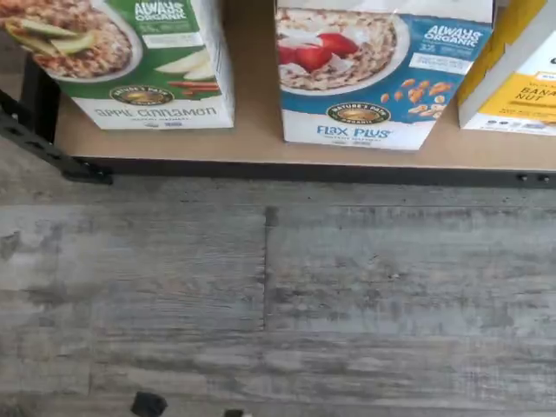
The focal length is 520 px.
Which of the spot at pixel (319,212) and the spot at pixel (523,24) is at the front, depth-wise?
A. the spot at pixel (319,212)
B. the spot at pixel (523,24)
B.

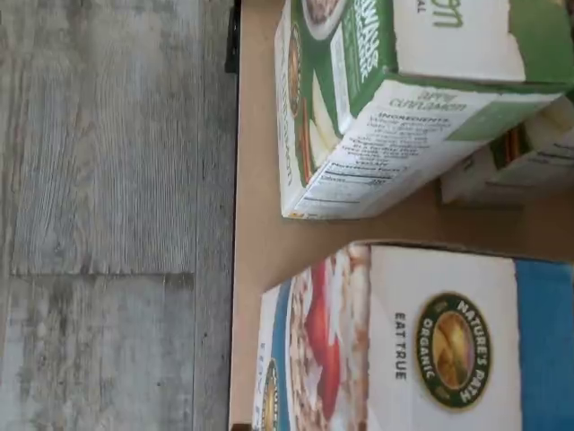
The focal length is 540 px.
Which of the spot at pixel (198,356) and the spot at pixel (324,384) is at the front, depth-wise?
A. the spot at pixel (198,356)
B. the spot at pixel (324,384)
B.

